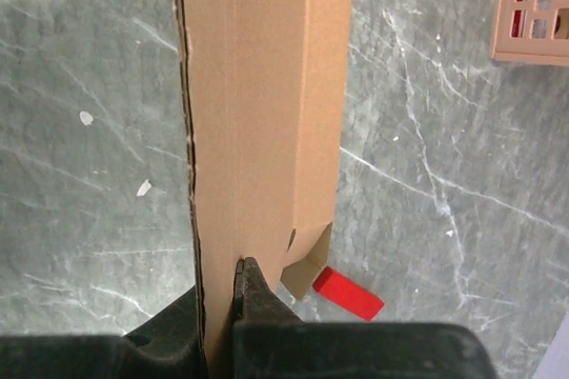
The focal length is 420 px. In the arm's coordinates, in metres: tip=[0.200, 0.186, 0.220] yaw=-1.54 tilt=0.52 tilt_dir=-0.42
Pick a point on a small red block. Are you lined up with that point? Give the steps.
Small red block: pixel (334, 286)
Spot straight below the gripper: (184, 130)
Offset right in the image ~ 0.143 m
Offset up in the image ~ -0.165 m
Image right, in the arm's axes = (cos(yaw), sin(yaw)) = (cos(-1.54), sin(-1.54)) = (0.031, -1.000)
Image up, in the arm's axes = (-sin(yaw), cos(yaw)) = (1.000, 0.031)
Move = offset right * image right + offset up * image up = 0.143 * (0.031, -1.000) + (-0.165) * (1.000, 0.031) = (-0.161, -0.148) m
New position = tip + move = (0.200, 0.186) + (-0.161, -0.148) = (0.039, 0.038) m
Distance to move = sqrt((-0.161)**2 + (-0.148)**2) = 0.219 m
Lined up (within 0.02 m)? 0.219 >= 0.02, so no
